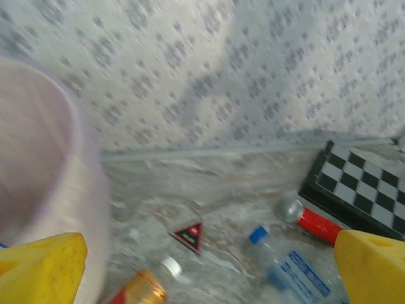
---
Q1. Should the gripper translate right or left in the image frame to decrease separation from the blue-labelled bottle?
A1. right

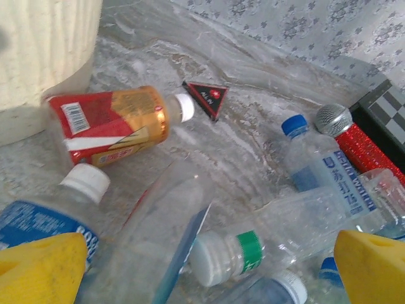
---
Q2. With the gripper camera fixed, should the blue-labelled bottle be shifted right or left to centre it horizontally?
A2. left

